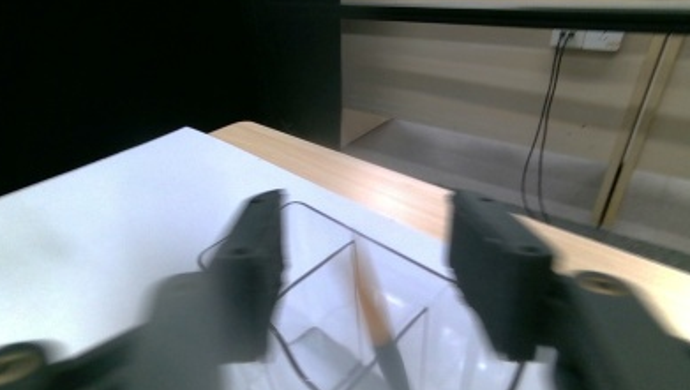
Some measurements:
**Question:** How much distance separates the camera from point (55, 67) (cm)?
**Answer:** It's about 102.6cm away.

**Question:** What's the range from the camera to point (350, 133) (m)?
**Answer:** Approximately 2.008m.

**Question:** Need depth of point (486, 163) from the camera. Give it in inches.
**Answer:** Roughly 68.0in from the viewpoint.

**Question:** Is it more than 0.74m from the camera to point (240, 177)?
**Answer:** No

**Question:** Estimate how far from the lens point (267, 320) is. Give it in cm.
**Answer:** I'd estimate 7.6cm.

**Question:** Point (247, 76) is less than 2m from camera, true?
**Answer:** Yes

